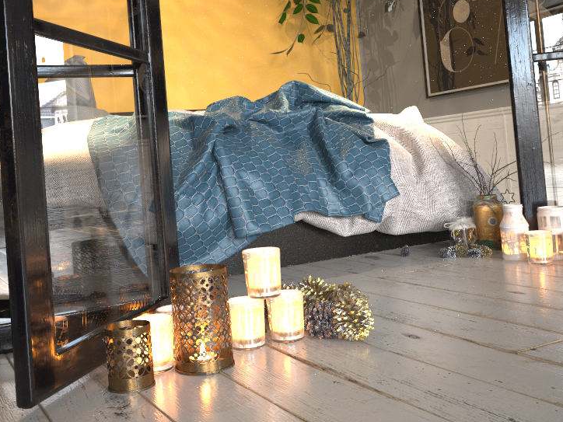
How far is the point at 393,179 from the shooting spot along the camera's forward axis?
8.33ft

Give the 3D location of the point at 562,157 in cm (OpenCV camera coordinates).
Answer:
(94, -18, 234)

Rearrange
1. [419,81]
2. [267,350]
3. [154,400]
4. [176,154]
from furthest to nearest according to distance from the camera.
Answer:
[419,81] > [176,154] > [267,350] > [154,400]

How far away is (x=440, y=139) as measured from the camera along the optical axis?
2813 mm

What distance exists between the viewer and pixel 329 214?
2.42 metres

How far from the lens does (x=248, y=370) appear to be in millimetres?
1303

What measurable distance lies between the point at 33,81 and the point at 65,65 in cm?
13

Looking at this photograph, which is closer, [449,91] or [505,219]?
[505,219]

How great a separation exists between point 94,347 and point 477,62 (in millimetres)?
3539

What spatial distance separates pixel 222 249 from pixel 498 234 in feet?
3.28

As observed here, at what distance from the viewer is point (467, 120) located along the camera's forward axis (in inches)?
175

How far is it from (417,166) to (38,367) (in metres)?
1.87

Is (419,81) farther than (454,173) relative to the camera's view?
Yes

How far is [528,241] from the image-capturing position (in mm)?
2182

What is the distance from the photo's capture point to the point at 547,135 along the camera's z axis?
2345 mm

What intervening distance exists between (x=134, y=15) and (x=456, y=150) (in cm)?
172

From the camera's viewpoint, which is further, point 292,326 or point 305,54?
point 305,54

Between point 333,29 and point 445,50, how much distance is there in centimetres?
77

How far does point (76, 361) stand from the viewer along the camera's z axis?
4.17 feet

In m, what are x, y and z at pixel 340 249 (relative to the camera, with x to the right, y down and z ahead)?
(0.22, 0.14, 2.61)

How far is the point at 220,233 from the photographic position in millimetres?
2261

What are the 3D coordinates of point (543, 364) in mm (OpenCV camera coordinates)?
(446, 259, 1238)

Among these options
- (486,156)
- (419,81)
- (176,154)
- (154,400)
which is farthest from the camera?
(419,81)
